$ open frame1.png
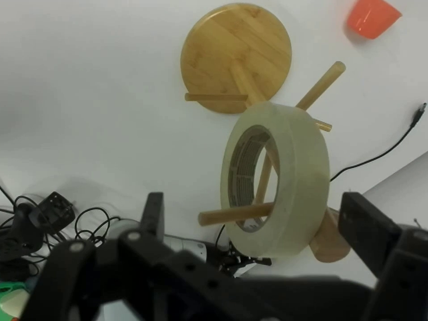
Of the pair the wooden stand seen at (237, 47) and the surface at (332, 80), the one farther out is the wooden stand seen at (237, 47).
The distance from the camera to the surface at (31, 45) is 17.1 inches.
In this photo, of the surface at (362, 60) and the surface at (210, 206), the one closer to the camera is the surface at (362, 60).
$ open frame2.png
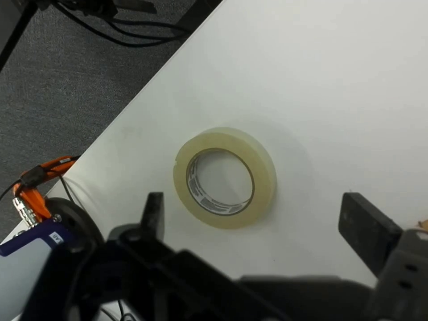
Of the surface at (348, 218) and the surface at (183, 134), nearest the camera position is the surface at (348, 218).
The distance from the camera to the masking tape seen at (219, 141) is 14.2 inches.
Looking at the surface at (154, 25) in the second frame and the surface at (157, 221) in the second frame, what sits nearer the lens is the surface at (157, 221) in the second frame.
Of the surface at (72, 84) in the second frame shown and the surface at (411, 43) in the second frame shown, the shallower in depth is the surface at (411, 43) in the second frame shown.
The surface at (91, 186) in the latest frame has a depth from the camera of 18.7 inches.
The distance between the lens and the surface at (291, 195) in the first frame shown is 7.7 inches.
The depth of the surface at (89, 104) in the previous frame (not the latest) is 19.4 inches.
